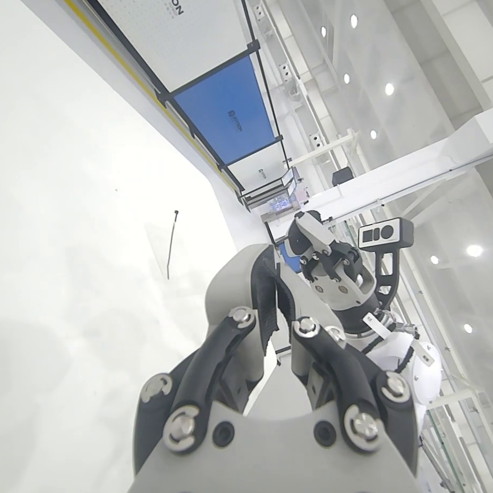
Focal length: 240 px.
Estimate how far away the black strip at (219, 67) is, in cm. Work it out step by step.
Physical size ~ 79.5 cm
Endpoints: (174, 96), (258, 43)
Apparent size = sqrt((258 - 174)**2 + (96 - 43)**2) = 99 px
Depth = focal length * physical size / apparent size = 240 * 79.5 / 99 = 192.7 cm
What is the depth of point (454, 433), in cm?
422.5
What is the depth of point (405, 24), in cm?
300.8
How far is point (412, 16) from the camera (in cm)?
287.6
